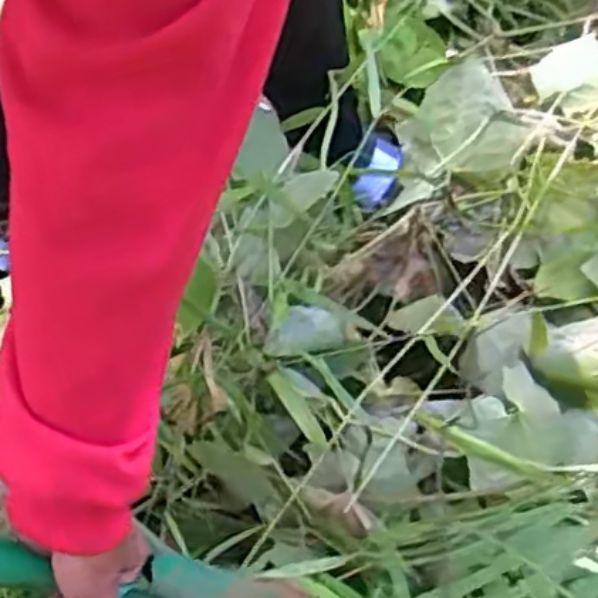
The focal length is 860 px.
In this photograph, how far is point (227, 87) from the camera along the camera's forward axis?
11.13 inches

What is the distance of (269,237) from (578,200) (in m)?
0.264

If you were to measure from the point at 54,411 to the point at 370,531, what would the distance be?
0.276m

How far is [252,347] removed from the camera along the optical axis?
0.603 m

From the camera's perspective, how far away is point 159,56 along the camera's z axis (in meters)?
0.261

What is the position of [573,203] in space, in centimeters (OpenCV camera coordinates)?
(21.6, -7.6, 71.1)

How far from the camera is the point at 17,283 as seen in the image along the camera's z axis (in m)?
0.348

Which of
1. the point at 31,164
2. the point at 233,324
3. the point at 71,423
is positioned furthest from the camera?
the point at 233,324

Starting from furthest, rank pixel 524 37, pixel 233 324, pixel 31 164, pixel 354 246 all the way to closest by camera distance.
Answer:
1. pixel 524 37
2. pixel 354 246
3. pixel 233 324
4. pixel 31 164

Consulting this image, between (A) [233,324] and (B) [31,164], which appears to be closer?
(B) [31,164]

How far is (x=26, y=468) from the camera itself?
385 mm

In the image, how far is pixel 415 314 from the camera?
721 millimetres

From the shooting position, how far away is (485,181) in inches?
29.49

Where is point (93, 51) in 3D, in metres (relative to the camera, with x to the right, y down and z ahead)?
(-0.064, -0.077, 0.262)

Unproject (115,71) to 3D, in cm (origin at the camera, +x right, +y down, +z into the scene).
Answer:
(-5.8, -7.2, 26.8)

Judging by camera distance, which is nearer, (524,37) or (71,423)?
(71,423)

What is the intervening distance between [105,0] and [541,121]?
54.1 cm

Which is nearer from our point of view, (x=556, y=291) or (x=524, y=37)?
(x=556, y=291)

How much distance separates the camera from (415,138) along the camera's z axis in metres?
0.776

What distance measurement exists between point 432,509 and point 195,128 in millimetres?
439

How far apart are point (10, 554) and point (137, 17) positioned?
29.0 cm

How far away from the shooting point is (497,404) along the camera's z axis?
0.605 metres

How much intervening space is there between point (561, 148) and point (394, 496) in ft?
1.004
